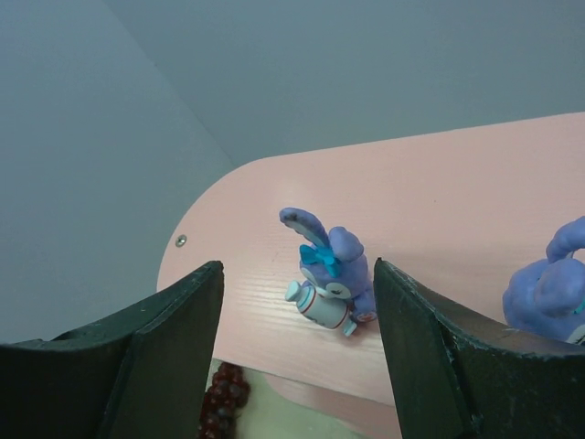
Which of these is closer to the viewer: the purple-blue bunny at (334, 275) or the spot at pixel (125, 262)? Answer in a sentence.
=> In this photo, of the purple-blue bunny at (334, 275) and the spot at pixel (125, 262), the one closer to the camera is the purple-blue bunny at (334, 275).
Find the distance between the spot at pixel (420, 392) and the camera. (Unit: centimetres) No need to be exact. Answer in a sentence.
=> The distance between the lens and the spot at pixel (420, 392) is 9 centimetres.
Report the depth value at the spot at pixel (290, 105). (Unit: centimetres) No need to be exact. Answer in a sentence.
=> In camera coordinates, the spot at pixel (290, 105) has a depth of 65 centimetres.
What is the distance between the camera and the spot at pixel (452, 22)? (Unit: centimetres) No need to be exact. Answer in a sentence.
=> The distance from the camera to the spot at pixel (452, 22) is 43 centimetres.
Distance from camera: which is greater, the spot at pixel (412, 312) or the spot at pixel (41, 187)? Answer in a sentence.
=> When the spot at pixel (412, 312) and the spot at pixel (41, 187) are compared by camera distance, the farther is the spot at pixel (41, 187).
